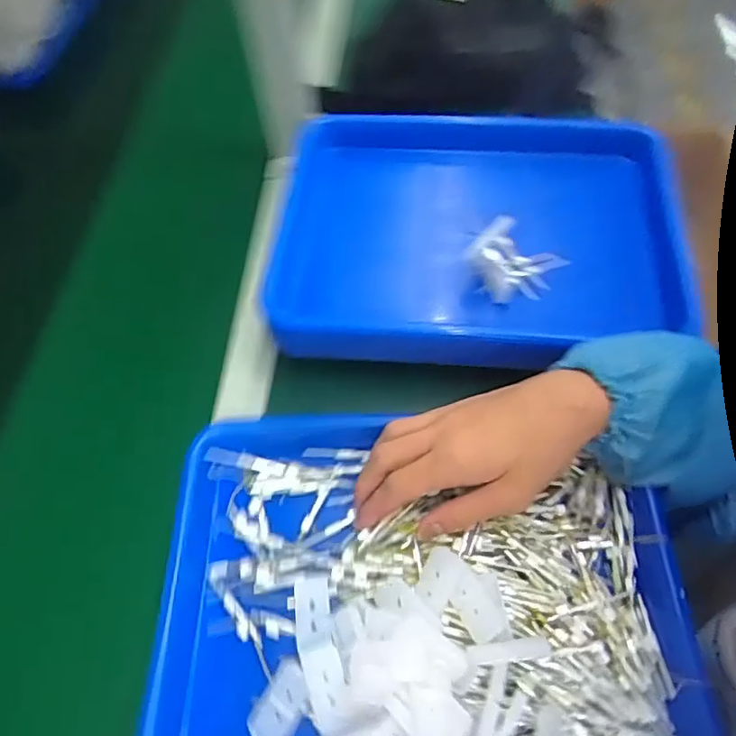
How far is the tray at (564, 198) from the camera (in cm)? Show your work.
Edges: (271, 249), (693, 260)
Real size ≈ 36.2 cm
Size in the image = √((693 - 271)² + (260 - 249)²) = 422 px
Focal length ≈ 600 px
Depth = focal length · real size / size in the image = 600 · 36.2 / 422 = 51.5 cm
